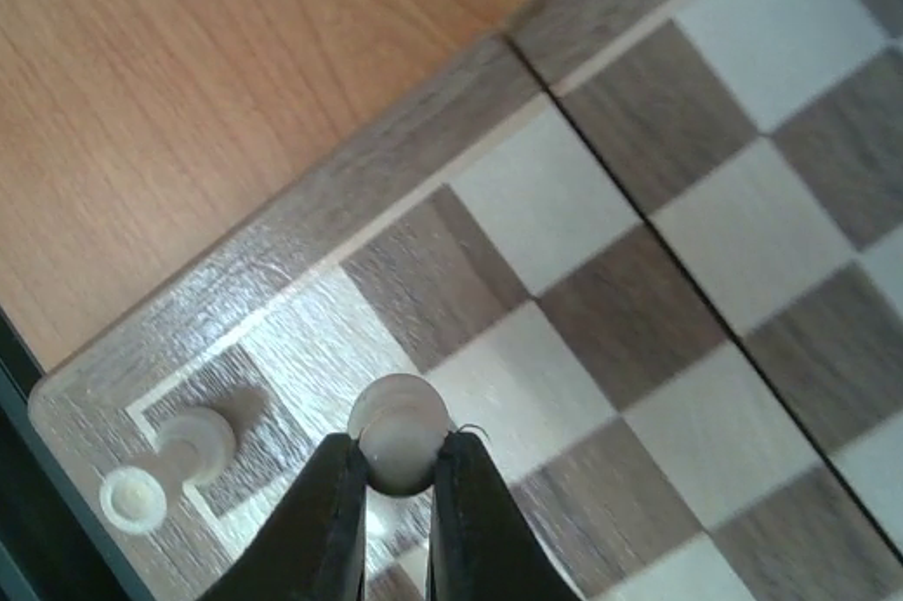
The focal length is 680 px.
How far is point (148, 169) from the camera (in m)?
0.18
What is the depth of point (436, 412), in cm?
9.9
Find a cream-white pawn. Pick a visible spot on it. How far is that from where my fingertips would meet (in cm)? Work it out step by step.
Where the fingertips would meet: pixel (404, 472), depth ≈ 9.5 cm
Cream-white pawn: pixel (193, 445), depth ≈ 14.6 cm
Ahead = object depth − fingertip depth = 14.6 − 9.5 = 5.1 cm
Right of the fingertips ≈ -4.5 cm
Down from the fingertips ≈ 1.2 cm
Total distance = √(ahead² + right² + down²) = √(5.1² + (-4.5)² + 1.2²) = 6.9 cm
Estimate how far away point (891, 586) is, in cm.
13.8
